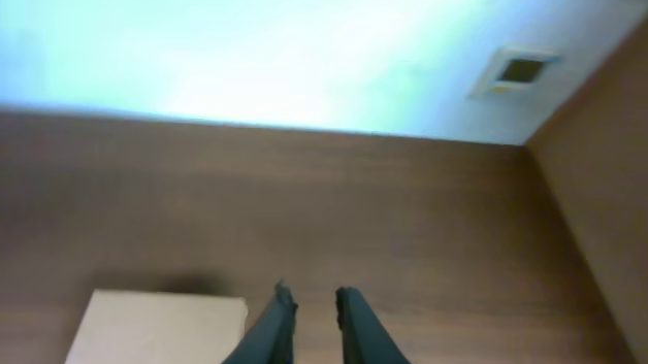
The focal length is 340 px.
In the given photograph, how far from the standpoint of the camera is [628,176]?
619mm

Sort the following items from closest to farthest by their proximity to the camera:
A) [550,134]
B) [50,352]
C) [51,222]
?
[50,352] < [51,222] < [550,134]

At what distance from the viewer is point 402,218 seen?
0.692 metres

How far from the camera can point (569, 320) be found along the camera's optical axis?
0.612 meters

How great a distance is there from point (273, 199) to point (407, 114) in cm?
36.2

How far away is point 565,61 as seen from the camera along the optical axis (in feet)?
2.155

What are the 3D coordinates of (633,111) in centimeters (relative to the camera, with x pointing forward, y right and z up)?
(61.9, 56.8, 12.9)

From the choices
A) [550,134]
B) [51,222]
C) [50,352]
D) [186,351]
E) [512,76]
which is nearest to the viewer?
[186,351]

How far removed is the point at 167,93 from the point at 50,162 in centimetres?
26.8

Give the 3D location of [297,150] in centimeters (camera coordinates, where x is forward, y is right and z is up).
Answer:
(76.3, -6.0, 7.3)

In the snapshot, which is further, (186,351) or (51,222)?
(51,222)

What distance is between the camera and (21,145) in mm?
670

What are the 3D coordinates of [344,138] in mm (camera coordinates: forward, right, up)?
(802, 48, 104)

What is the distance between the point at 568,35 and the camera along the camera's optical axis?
0.613m

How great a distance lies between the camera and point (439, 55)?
646 mm

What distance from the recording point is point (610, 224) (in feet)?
2.131

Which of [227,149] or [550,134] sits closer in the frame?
[227,149]

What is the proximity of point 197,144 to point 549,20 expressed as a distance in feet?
2.362

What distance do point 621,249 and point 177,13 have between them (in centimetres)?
90.9

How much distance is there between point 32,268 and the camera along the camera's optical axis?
0.535 metres

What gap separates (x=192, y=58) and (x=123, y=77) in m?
0.161

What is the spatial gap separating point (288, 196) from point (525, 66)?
53.3 centimetres

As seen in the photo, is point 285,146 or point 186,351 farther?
point 285,146
